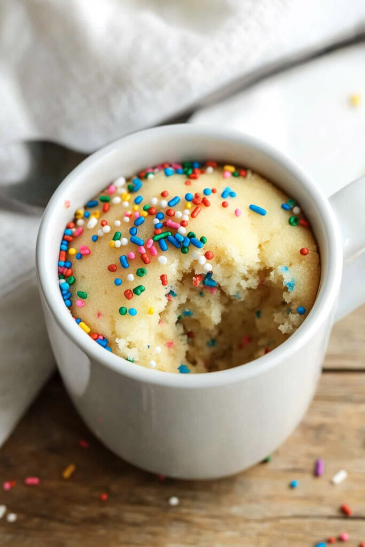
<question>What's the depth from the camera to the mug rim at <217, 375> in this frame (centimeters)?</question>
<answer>about 25.3 cm</answer>
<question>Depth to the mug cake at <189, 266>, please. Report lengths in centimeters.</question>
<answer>about 27.6 cm</answer>
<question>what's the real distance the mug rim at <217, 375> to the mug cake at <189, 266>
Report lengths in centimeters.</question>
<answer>about 3.8 cm</answer>
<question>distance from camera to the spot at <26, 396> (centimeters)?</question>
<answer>about 32.5 cm</answer>
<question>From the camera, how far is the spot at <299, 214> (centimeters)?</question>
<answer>about 28.6 cm</answer>
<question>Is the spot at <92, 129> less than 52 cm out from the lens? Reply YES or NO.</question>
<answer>YES</answer>
